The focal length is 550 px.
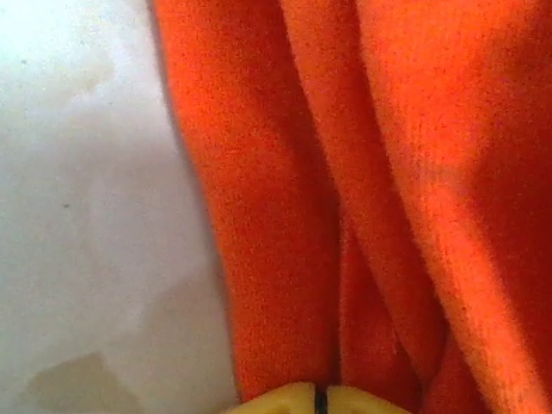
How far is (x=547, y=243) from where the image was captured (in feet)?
0.197

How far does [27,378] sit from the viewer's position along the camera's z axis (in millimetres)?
66

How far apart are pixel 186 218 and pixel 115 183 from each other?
0.038ft

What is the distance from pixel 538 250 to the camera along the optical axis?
6.0 centimetres

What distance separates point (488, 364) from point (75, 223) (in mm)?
51

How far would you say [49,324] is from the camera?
0.219 feet

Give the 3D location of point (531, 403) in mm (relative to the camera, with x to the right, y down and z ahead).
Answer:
(28, 22, 59)

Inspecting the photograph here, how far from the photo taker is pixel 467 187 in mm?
60

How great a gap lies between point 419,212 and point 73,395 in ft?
0.156

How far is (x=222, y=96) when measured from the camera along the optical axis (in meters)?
0.074

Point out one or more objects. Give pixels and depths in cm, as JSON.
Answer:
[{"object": "orange t-shirt", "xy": [438, 153], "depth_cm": 6.0}]

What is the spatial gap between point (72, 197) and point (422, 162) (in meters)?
0.041

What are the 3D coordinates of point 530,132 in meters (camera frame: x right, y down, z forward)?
(0.029, -0.008, 0.060)

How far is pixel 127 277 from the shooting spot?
0.073m

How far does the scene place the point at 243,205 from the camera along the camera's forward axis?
7.7 centimetres
